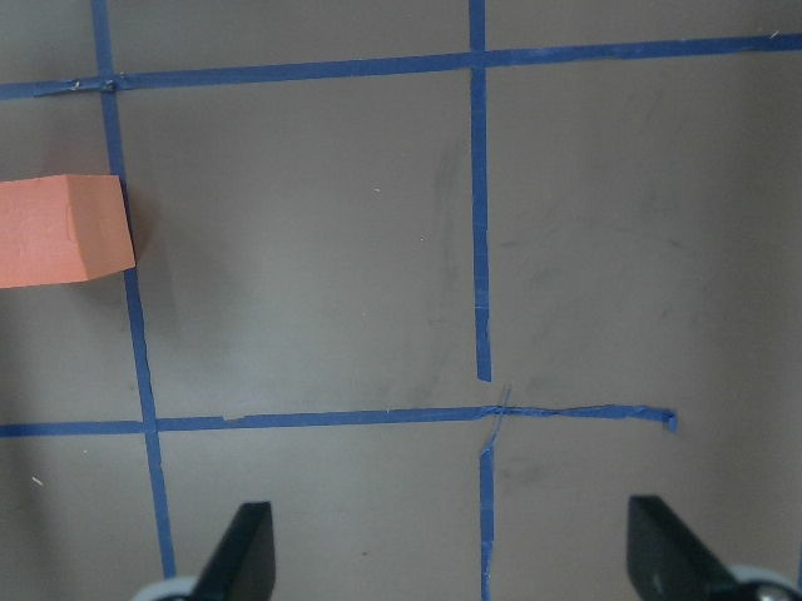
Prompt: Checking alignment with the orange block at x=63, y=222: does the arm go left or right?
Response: left

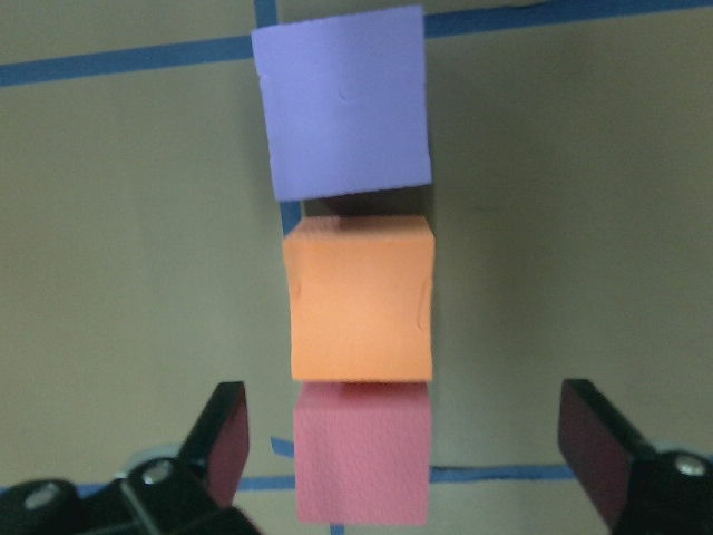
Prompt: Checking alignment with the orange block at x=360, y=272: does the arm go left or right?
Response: left

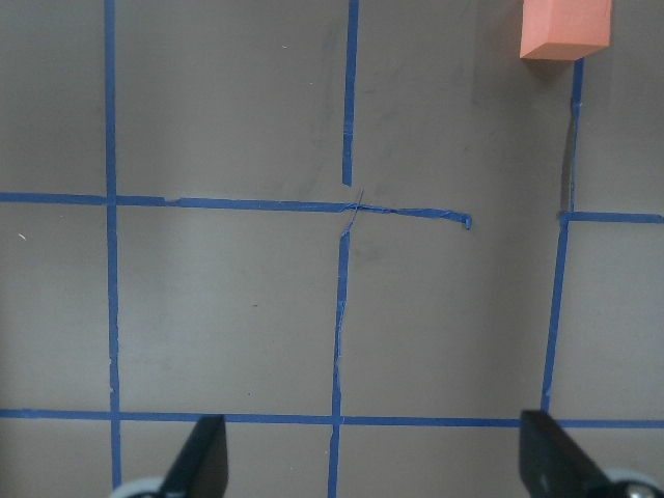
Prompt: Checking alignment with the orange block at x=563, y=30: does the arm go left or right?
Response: right

